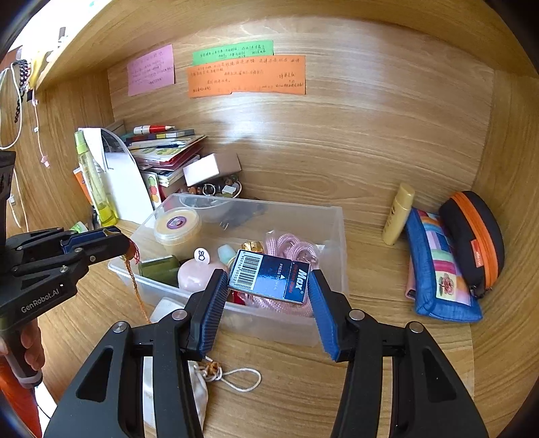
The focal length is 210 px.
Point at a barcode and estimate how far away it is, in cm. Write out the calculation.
Position in the image: (248, 265)
Opposite edges: (234, 266), (257, 274)
Size in the image = sqrt((257 - 234)^2 + (274 - 266)^2) = 24 px
Physical size: about 1.4 cm
Distance = focal length * physical size / size in the image = 210 * 1.4 / 24 = 12.2 cm
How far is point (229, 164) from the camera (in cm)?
32.9
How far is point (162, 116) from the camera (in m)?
0.347
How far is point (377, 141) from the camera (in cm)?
26.2
